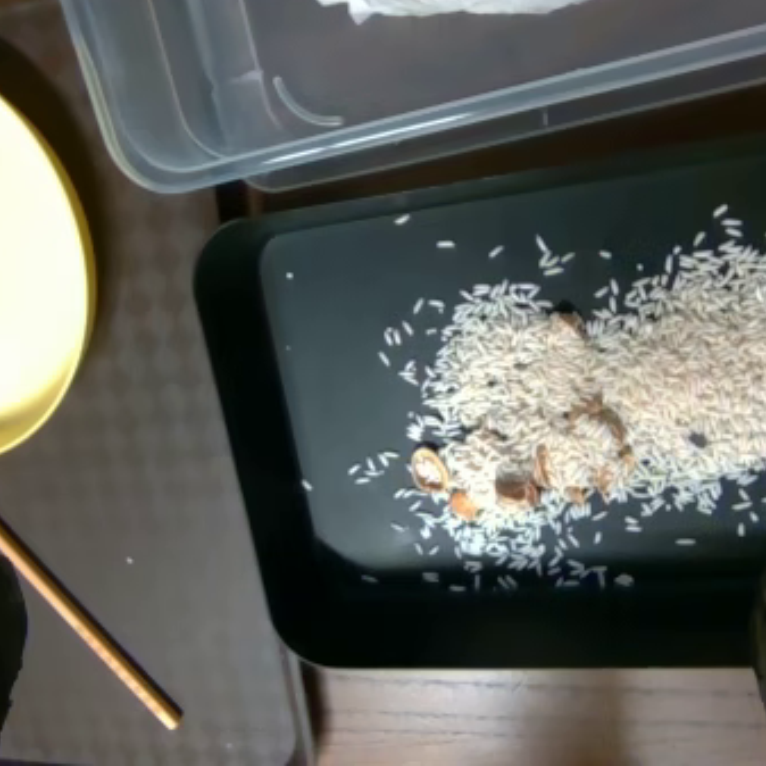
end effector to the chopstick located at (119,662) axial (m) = 0.20
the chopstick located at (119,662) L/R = left
